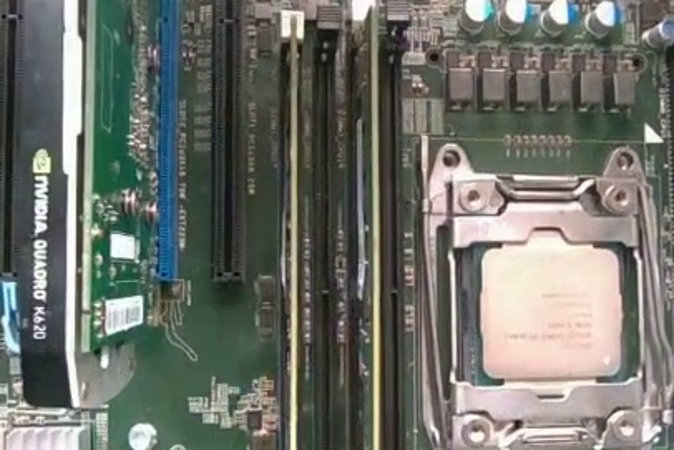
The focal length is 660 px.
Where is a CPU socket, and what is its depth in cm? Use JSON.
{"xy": [543, 309], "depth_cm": 19.7}
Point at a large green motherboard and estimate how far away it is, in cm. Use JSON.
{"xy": [206, 132], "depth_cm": 19.9}
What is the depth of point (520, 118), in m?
0.21
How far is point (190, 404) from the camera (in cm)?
19.4
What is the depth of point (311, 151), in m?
0.20
